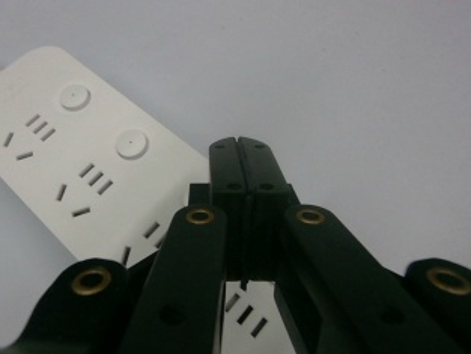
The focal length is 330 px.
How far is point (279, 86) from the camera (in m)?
0.198
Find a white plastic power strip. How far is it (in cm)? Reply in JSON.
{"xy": [97, 167], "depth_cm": 14.8}
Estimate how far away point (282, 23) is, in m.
0.219
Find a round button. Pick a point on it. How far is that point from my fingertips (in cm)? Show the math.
Where the fingertips would meet: pixel (228, 166), depth ≈ 10.8 cm
Round button: pixel (133, 142), depth ≈ 15.0 cm
Ahead = object depth - fingertip depth = 15.0 - 10.8 = 4.2 cm
Right of the fingertips ≈ -4.2 cm
Down from the fingertips ≈ -1.3 cm
Total distance = √(ahead² + right² + down²) = √(4.2² + (-4.2)² + (-1.3)²) = 6.1 cm
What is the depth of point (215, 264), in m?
0.063
